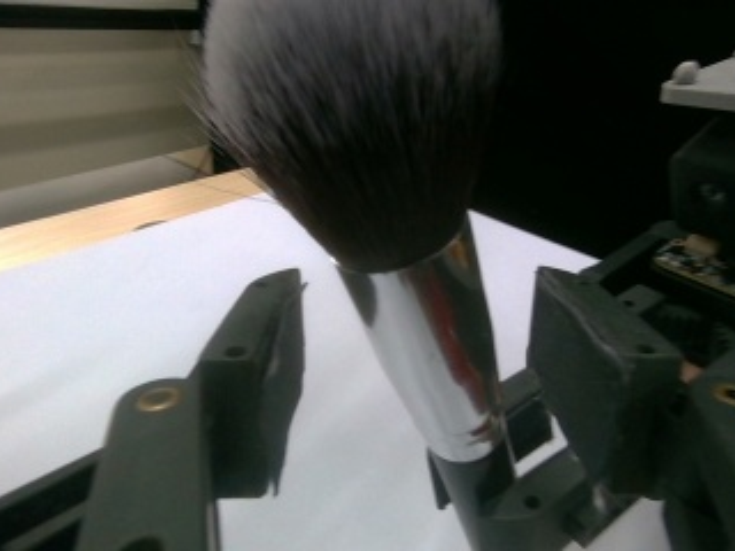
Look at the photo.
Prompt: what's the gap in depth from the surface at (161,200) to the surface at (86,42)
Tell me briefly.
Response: About 32.8 inches further away.

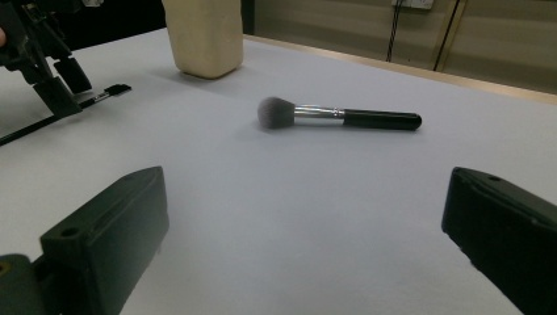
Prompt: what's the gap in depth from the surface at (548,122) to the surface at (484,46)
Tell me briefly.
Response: About 36.5 inches further away.

